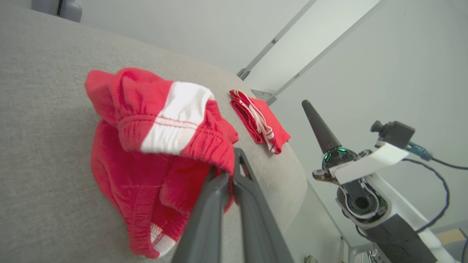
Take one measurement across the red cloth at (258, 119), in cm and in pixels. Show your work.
Real size ≈ 19.7 cm
Edges: (236, 89), (281, 150)
Apparent size = √((281 - 236)² + (150 - 89)²) = 76 px
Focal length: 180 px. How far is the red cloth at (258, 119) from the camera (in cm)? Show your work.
Depth = focal length × real size / apparent size = 180 × 19.7 / 76 = 46.7 cm
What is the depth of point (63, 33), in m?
0.246
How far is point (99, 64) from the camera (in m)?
0.250
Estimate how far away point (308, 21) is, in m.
1.110
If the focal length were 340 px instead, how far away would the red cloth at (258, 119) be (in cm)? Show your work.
Depth = focal length × real size / apparent size = 340 × 19.7 / 76 = 88.1 cm
